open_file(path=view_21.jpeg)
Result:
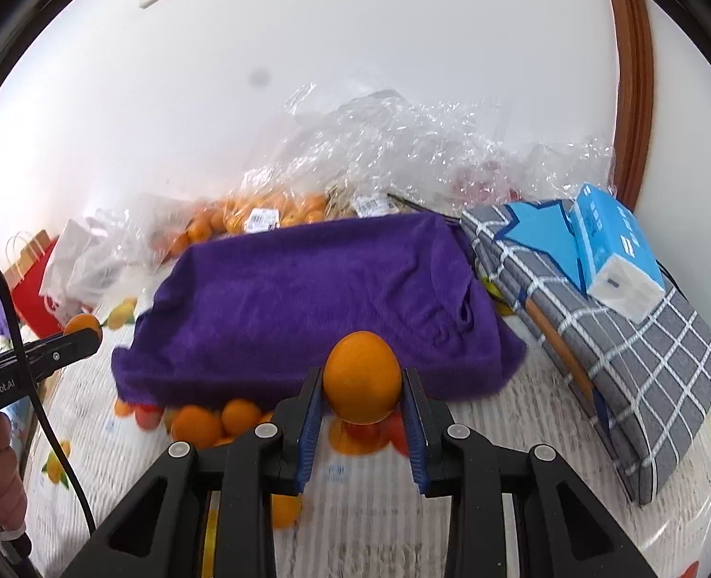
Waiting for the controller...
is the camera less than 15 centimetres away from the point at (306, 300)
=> No
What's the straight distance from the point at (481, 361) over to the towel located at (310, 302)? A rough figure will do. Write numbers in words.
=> Seventeen centimetres
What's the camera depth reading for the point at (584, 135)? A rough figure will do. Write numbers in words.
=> Thirty-five centimetres
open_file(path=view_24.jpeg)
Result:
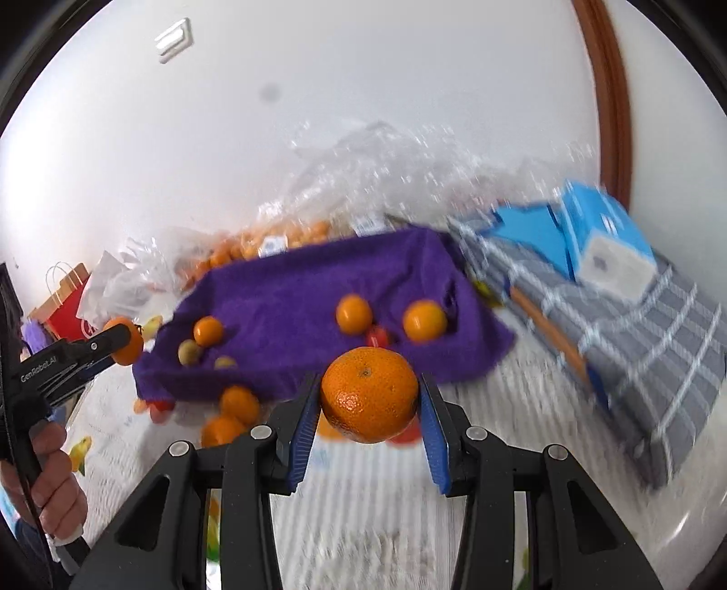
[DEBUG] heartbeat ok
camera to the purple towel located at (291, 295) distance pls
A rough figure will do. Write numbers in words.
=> Thirty-three centimetres
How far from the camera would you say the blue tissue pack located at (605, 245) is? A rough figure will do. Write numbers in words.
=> Seventeen centimetres
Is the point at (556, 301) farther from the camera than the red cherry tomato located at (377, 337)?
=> No
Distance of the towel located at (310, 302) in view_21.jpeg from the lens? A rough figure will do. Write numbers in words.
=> Twenty-nine centimetres
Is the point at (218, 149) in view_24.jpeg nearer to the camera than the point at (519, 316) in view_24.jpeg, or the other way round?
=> The point at (519, 316) in view_24.jpeg
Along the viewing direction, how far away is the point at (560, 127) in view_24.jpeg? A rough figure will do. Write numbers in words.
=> Thirty-four centimetres
